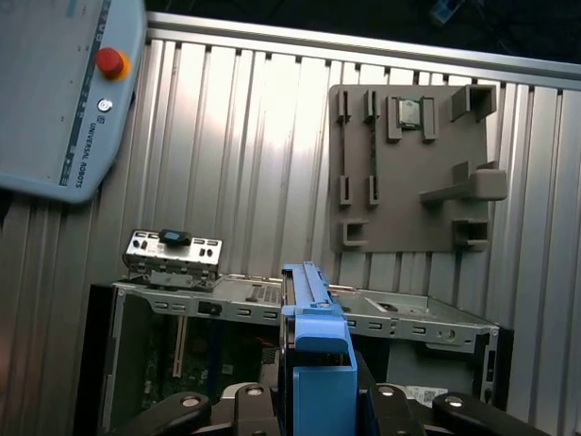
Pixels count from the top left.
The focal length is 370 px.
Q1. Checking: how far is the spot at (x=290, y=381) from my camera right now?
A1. I'd say 12 centimeters.

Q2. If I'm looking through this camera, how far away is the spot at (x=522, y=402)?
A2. The camera is 48 centimeters from the spot at (x=522, y=402).

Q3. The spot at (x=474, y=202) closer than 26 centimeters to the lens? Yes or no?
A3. no

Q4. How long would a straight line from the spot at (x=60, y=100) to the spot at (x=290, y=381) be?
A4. It comes to 48 centimeters.

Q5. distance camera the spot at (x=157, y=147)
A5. Approximately 48 centimeters.

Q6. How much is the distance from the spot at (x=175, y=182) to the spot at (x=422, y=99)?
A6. Estimated: 34 centimeters.

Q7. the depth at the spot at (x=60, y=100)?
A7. 45 centimeters.

